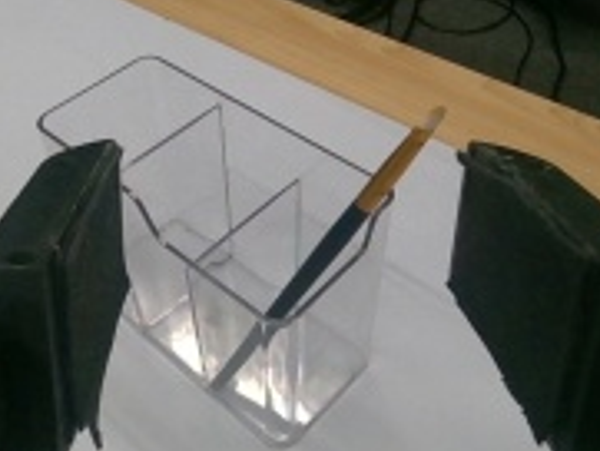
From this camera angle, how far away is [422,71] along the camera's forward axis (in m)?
0.497

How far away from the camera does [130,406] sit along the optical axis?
0.302 meters

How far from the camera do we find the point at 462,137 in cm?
45.3

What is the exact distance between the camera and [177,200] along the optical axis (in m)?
0.303

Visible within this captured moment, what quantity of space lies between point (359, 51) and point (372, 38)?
0.020 metres

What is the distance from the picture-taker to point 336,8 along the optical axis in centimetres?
178.7

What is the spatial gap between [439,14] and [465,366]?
5.288ft

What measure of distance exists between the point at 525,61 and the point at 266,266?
4.986 ft

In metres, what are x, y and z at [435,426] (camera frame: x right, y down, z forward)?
(0.053, 0.080, 0.299)

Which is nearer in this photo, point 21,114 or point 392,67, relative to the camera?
point 21,114

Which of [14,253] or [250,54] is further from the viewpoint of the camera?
[250,54]

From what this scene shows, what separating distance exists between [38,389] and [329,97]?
38.7 cm

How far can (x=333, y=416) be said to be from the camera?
0.988 ft

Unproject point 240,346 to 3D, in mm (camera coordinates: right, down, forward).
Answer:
(-21, 42, 253)

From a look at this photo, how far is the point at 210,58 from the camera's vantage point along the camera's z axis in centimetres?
47.3

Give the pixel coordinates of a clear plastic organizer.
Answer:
[227,237]

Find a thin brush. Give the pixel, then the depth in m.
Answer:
[329,243], 0.255 m

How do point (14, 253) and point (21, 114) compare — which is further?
point (21, 114)

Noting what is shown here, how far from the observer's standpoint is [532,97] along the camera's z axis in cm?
47.9
